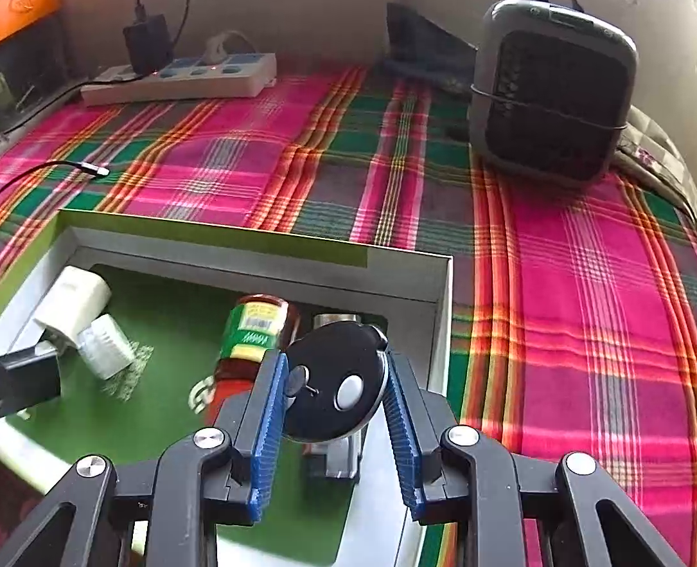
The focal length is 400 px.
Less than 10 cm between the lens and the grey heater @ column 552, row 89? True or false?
False.

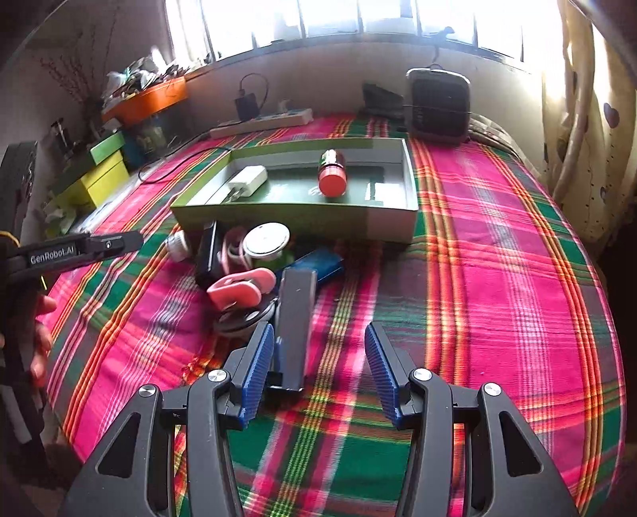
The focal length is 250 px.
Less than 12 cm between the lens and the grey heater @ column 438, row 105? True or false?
False.

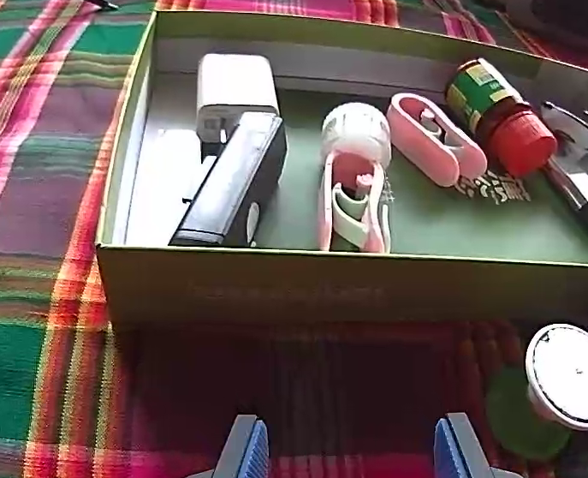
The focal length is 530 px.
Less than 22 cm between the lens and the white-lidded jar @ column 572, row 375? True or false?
True.

